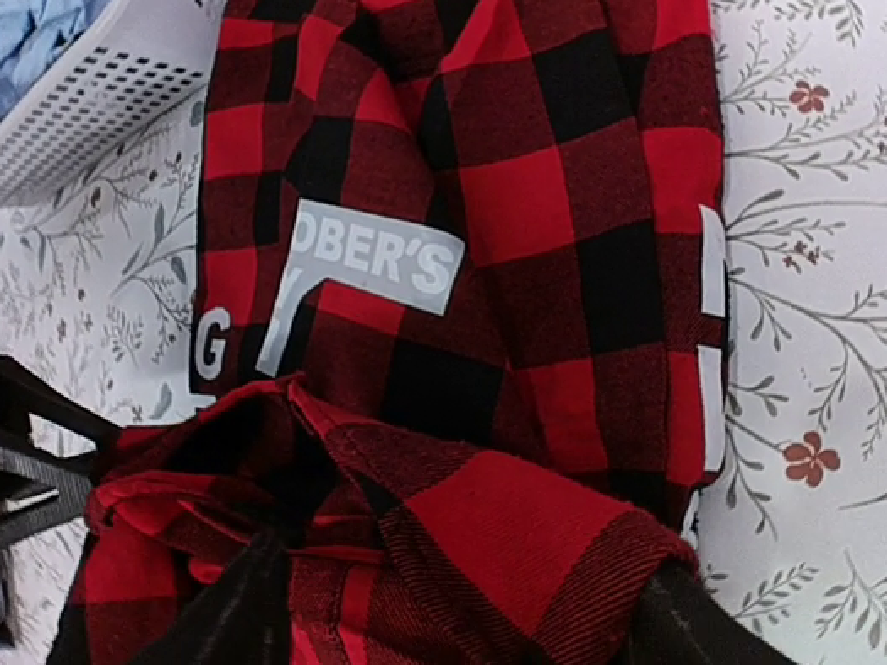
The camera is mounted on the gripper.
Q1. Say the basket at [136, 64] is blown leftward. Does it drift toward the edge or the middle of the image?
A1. the edge

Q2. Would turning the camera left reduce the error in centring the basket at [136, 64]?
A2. yes

